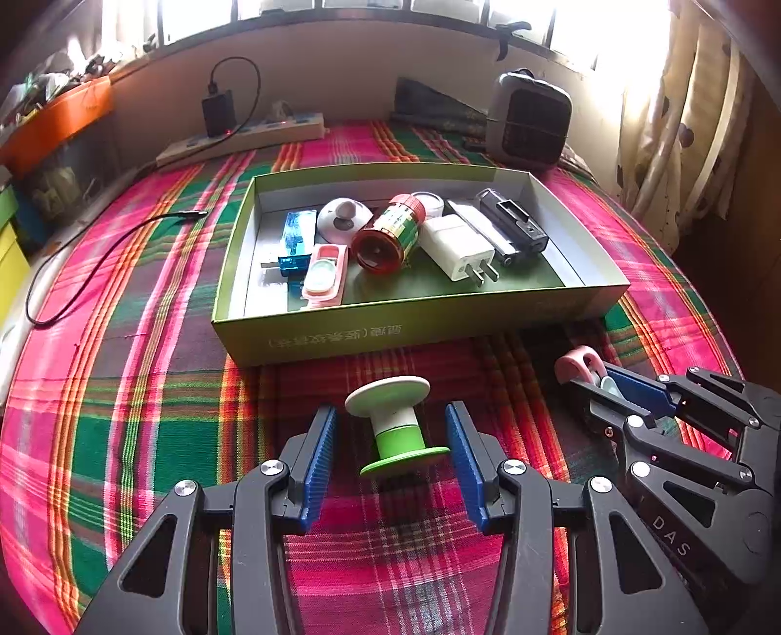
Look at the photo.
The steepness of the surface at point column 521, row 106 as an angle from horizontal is 84°.
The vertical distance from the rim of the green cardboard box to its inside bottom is 3.5 cm.
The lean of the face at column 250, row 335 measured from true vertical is 2°.
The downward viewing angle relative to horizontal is 51°.
